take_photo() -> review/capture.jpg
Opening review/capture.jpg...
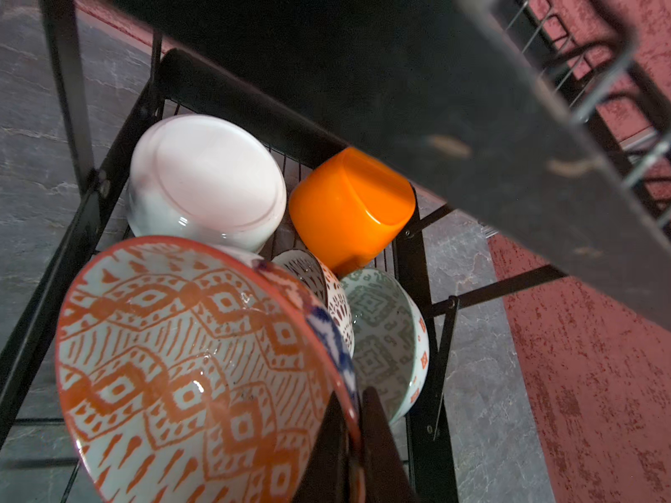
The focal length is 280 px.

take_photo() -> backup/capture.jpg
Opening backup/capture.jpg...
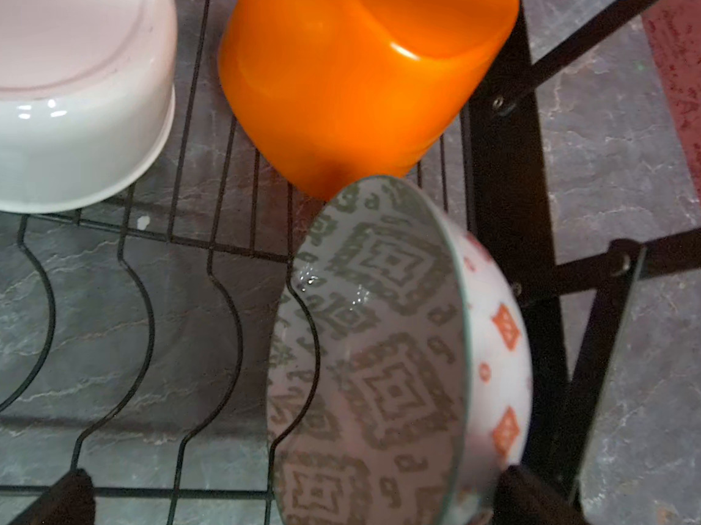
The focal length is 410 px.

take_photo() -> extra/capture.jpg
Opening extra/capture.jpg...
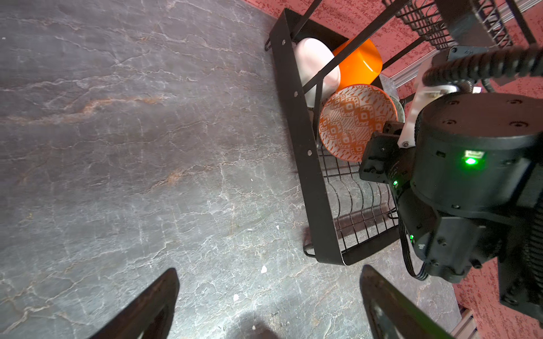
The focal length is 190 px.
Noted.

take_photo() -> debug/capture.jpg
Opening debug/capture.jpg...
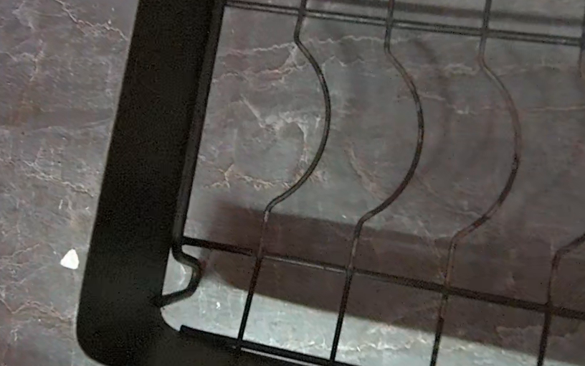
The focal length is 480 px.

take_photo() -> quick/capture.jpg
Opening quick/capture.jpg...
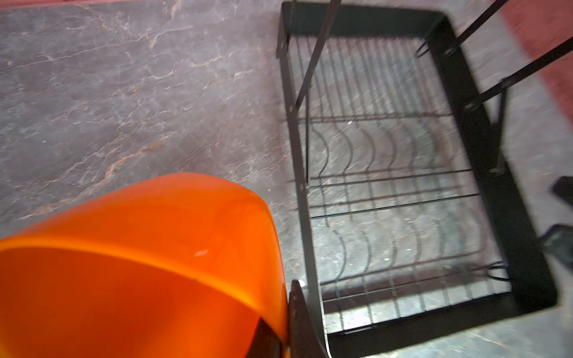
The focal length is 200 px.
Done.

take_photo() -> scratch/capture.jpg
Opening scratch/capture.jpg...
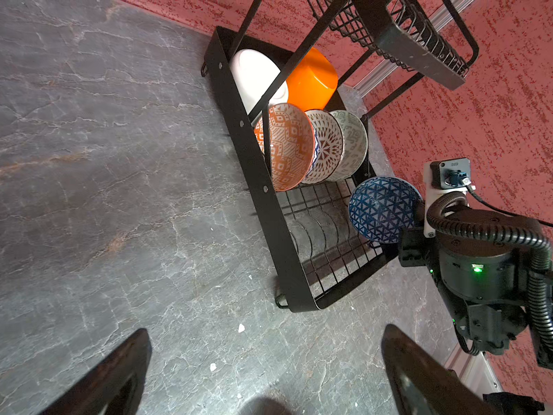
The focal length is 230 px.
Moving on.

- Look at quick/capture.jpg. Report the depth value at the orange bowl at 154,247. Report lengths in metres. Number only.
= 0.058
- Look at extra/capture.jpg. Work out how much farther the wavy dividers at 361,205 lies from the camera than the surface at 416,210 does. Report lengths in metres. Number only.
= 0.249
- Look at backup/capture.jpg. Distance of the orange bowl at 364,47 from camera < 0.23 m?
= Yep
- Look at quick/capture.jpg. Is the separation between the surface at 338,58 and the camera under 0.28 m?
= Nope
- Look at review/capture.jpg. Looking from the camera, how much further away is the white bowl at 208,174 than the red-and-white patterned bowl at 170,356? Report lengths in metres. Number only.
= 0.062
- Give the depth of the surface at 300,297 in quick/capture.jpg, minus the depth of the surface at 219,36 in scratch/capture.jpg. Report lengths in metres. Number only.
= -0.267
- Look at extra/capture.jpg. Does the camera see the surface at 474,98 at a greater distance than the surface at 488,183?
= Yep
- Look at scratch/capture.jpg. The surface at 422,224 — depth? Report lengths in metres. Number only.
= 0.338
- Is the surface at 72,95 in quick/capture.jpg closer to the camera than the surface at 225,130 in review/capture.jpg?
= Nope
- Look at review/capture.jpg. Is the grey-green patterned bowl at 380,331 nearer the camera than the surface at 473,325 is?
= Yep
